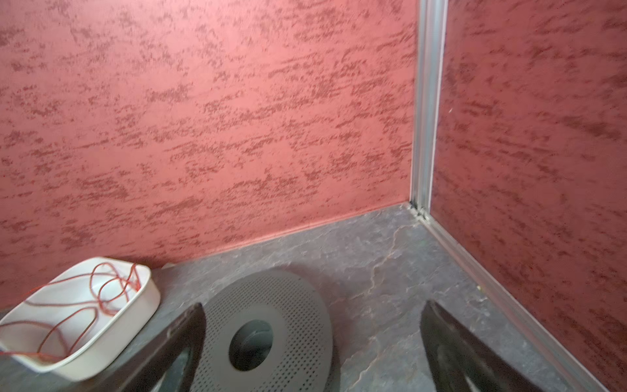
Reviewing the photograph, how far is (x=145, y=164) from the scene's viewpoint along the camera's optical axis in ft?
1.378

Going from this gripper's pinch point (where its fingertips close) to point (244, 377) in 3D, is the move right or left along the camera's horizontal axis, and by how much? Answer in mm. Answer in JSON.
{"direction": "left", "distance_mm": 68}

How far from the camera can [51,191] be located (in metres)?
0.418

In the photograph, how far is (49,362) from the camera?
0.318 metres

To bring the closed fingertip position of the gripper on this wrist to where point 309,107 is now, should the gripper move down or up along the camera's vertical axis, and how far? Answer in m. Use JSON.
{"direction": "up", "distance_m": 0.198}

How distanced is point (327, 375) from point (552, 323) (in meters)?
0.324

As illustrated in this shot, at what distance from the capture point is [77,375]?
1.030 ft

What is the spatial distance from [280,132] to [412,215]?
327 mm

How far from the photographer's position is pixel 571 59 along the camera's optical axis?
0.222 metres

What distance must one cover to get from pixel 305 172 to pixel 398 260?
24.2 centimetres

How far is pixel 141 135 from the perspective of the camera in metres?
0.396

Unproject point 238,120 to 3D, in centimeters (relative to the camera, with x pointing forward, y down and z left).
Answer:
(41.1, -12.2, 13.3)

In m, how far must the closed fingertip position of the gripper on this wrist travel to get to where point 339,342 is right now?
0.262

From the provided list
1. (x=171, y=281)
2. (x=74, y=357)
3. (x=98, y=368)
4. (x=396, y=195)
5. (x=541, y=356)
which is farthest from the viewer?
(x=396, y=195)

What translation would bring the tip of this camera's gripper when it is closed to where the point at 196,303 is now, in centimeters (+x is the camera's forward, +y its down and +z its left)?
(0.2, -0.4, 4.8)

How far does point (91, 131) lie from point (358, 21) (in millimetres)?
492

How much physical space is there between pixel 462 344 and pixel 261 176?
1.423 ft

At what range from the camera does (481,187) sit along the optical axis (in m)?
0.367

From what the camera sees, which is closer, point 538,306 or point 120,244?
point 538,306

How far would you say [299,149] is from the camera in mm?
454

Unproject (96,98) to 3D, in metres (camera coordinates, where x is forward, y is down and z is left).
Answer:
(0.360, -0.141, 0.348)

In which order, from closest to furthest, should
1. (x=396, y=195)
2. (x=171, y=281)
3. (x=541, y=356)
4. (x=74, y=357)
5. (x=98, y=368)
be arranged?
(x=541, y=356), (x=74, y=357), (x=98, y=368), (x=171, y=281), (x=396, y=195)

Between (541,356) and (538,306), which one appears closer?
(541,356)

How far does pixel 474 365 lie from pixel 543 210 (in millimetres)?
333

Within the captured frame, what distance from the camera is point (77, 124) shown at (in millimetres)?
373

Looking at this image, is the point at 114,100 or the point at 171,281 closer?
the point at 114,100

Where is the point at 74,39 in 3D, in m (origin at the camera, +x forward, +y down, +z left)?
(0.323, -0.207, 0.346)
